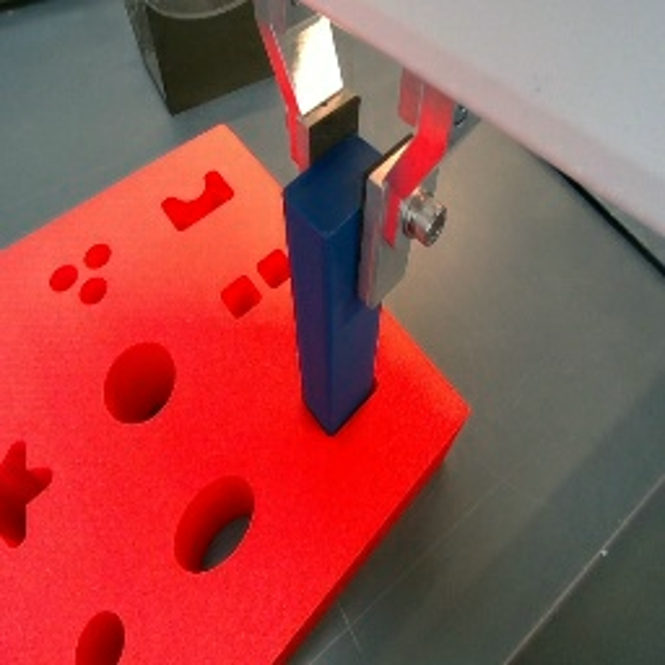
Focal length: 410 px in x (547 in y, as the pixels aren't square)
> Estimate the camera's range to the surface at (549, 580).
It's roughly 218 millimeters from the lens.
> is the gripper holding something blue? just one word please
yes
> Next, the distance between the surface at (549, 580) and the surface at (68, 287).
They're about 299 millimeters apart.
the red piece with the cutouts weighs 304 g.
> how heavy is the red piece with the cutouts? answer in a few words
304 g
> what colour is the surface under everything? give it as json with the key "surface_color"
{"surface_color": "grey"}
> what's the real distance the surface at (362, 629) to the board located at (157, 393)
About 150 millimeters, straight-line.
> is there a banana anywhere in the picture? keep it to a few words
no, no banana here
